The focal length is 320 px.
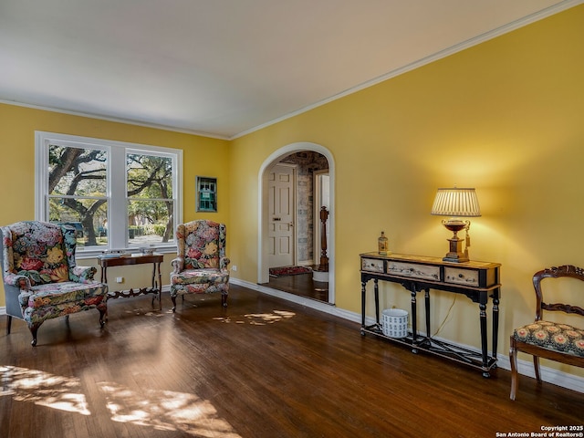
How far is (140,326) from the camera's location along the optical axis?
148 inches

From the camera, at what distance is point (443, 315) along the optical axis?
10.2ft

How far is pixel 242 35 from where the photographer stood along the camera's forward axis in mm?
2750

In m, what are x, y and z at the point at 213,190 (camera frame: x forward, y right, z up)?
(6.11, -1.49, 0.54)

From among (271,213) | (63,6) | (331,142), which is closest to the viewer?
(63,6)

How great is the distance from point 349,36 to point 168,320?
3655 mm

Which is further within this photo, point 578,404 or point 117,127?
point 117,127

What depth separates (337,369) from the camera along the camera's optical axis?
8.75 feet

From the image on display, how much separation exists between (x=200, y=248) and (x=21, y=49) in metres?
3.03

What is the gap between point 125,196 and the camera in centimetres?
514

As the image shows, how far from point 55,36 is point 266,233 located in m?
3.72

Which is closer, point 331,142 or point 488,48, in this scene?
point 488,48

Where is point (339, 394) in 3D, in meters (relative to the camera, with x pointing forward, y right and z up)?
(2.28, 0.34, -1.24)

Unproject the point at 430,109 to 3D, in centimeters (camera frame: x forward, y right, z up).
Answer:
(322, 138, 110)

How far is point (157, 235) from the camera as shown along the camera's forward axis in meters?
5.55

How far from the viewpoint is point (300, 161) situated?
7.32 meters

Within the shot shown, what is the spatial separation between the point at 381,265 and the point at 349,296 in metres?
0.92

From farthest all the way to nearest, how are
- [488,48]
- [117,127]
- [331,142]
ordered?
1. [117,127]
2. [331,142]
3. [488,48]

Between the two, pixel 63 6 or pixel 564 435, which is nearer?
pixel 564 435

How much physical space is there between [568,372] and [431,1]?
113 inches

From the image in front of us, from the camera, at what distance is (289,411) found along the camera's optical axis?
6.82 ft

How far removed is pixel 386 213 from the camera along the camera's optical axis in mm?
3600

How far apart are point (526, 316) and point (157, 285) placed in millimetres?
4938
